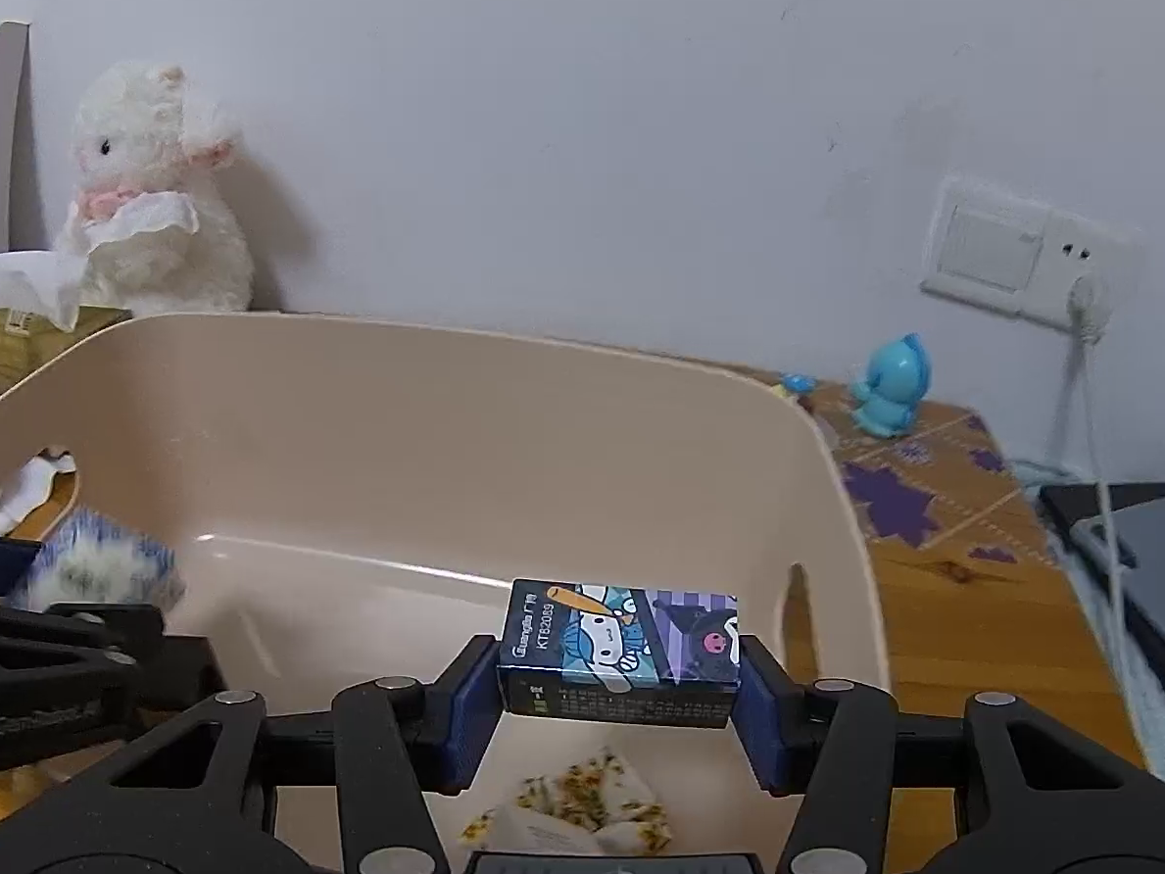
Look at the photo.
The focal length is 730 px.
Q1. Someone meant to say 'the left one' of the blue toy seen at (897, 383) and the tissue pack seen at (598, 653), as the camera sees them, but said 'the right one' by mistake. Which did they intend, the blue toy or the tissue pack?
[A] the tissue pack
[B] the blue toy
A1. [A] the tissue pack

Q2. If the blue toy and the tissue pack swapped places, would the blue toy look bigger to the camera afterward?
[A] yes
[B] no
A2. [A] yes

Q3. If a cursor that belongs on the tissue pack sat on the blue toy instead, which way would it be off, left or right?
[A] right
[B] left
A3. [A] right

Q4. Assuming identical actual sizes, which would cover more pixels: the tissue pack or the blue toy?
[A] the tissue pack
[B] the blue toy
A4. [A] the tissue pack

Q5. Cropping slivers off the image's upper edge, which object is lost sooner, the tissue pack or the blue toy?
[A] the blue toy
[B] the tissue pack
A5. [A] the blue toy

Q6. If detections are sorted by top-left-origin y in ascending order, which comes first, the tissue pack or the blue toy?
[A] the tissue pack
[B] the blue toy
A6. [B] the blue toy

